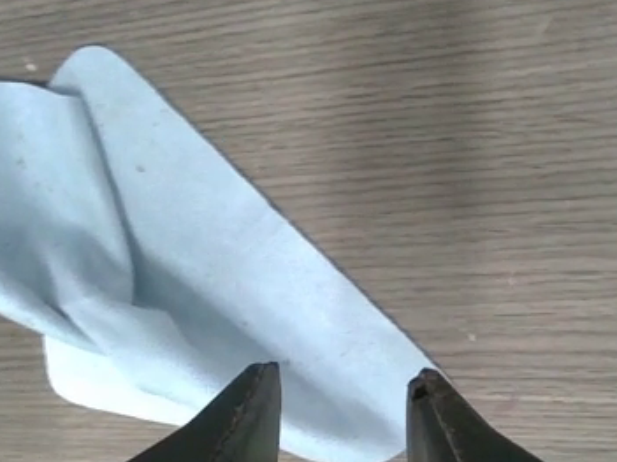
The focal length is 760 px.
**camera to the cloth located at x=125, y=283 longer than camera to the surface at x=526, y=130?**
yes

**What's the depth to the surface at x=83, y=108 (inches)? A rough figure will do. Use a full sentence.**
From the viewpoint of this photo, the surface at x=83, y=108 is 8 in away.

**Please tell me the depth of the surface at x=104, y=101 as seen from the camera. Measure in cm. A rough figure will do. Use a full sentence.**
The distance between the lens and the surface at x=104, y=101 is 20 cm.

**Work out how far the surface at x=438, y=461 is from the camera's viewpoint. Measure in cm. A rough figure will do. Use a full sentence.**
The distance from the camera to the surface at x=438, y=461 is 9 cm.

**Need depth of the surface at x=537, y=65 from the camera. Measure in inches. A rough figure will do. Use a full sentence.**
Measured from the camera, the surface at x=537, y=65 is 6 in away.

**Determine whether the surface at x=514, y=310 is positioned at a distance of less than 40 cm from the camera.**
yes

